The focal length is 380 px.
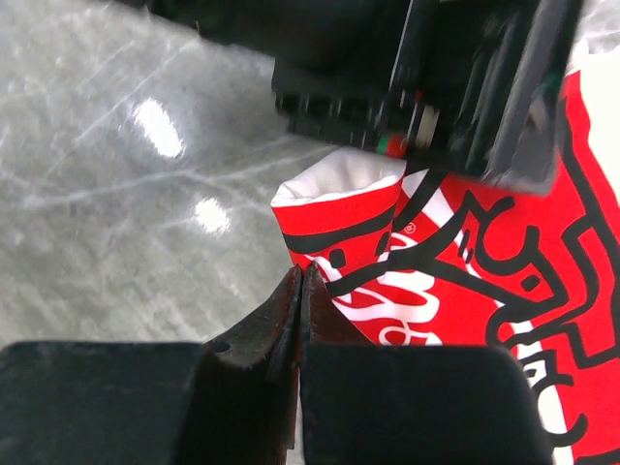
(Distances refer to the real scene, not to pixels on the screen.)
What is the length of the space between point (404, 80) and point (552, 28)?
0.131ft

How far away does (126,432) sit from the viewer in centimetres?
3.0

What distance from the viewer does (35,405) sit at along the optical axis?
0.031 m

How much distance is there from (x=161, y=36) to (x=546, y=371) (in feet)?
0.983

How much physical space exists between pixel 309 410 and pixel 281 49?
0.344ft

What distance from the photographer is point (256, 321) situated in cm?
9.3

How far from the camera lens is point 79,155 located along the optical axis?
0.231m

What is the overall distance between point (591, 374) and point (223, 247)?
0.231 metres

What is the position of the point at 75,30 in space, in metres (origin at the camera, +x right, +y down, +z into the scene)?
(-0.144, -0.119, 0.223)

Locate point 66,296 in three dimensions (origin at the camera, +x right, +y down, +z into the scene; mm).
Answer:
(-160, 42, 240)

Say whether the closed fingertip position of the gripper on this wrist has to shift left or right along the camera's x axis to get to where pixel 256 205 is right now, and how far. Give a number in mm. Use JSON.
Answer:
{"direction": "left", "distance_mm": 32}

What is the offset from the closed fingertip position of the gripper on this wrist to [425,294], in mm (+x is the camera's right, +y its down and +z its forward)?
(65, 16, 60)

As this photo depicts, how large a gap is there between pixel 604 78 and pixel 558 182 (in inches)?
2.42

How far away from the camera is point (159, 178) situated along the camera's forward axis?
0.231 metres

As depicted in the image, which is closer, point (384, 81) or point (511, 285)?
point (384, 81)

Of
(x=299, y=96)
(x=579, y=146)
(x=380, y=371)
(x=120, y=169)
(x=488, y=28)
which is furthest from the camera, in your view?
(x=120, y=169)

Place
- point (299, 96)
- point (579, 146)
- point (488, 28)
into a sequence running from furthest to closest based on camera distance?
point (579, 146), point (299, 96), point (488, 28)

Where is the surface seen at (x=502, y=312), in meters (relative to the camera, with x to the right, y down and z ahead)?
(0.104, 0.046, 0.214)

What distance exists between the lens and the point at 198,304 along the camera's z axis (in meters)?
0.238

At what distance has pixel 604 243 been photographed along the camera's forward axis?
207 mm

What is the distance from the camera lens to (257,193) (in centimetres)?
23.0

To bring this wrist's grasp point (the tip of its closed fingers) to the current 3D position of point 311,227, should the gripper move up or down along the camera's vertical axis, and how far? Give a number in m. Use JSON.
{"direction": "up", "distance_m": 0.020}

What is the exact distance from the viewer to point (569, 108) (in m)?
0.200

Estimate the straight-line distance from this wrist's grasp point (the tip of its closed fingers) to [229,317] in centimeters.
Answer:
10.9

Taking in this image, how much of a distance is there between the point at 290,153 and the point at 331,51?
116 millimetres

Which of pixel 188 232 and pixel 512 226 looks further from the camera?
pixel 188 232

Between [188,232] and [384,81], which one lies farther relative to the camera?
[188,232]
